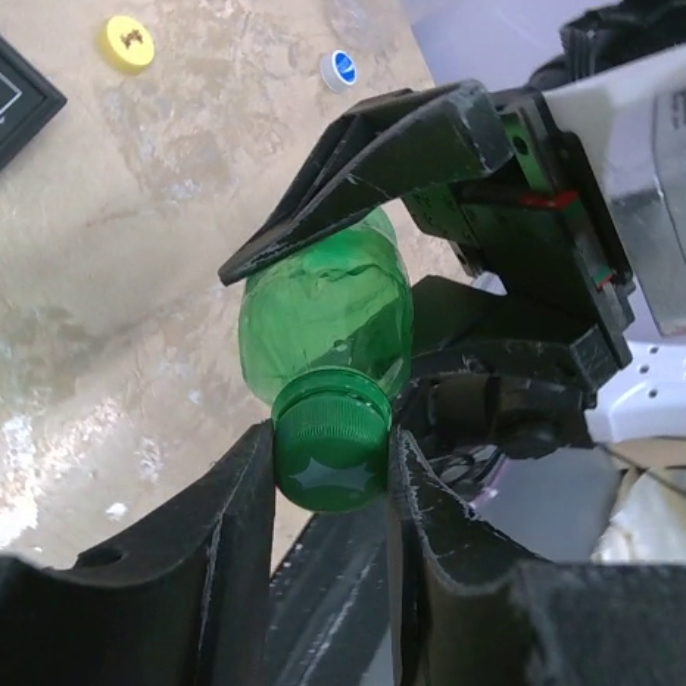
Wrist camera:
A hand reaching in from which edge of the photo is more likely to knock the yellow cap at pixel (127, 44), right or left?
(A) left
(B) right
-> (A) left
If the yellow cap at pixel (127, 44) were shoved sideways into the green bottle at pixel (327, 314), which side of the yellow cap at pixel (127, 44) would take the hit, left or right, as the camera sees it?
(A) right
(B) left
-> (A) right
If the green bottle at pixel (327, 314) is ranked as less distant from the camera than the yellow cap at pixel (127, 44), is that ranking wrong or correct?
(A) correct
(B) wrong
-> (A) correct
